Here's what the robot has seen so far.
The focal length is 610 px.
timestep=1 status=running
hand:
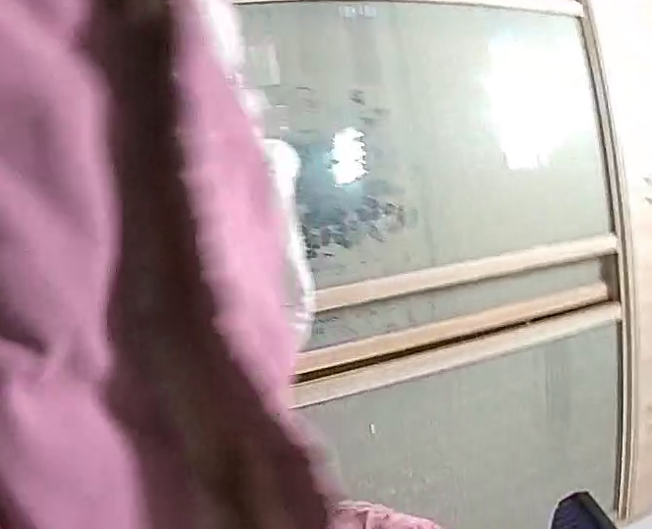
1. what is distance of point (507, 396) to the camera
Roughly 1.69 meters
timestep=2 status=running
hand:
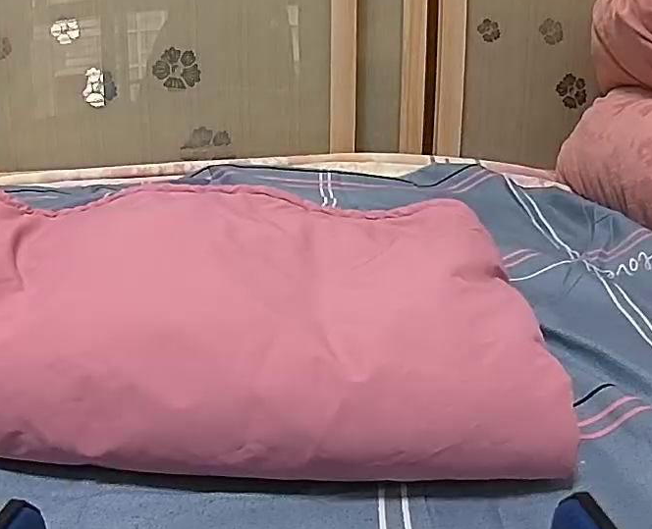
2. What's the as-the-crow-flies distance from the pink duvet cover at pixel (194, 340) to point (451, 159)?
Roughly 0.99 meters
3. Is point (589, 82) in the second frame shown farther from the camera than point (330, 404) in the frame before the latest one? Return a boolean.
False
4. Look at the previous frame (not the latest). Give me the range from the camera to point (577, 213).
Roughly 1.76 meters
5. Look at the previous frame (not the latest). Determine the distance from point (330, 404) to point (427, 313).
Roughly 0.36 meters
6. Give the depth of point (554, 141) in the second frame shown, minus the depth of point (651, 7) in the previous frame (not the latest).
-0.55 meters
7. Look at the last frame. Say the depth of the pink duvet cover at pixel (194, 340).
Roughly 0.32 meters
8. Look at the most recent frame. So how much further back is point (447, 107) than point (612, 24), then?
Roughly 0.36 meters
